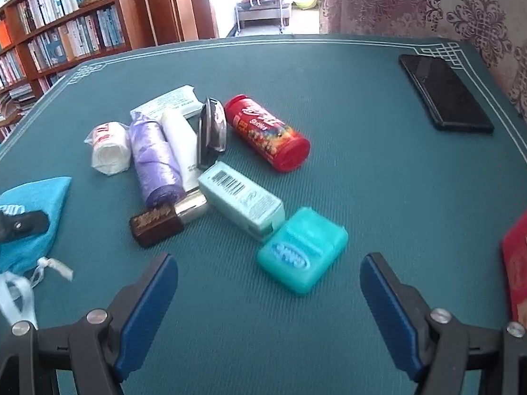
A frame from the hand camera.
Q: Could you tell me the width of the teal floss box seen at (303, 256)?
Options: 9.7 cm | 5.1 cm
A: 5.1 cm
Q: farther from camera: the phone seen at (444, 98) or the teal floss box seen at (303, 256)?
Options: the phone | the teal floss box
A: the phone
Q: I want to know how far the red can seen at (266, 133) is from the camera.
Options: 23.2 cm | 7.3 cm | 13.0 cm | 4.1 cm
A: 23.2 cm
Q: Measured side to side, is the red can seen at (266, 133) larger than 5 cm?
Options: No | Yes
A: No
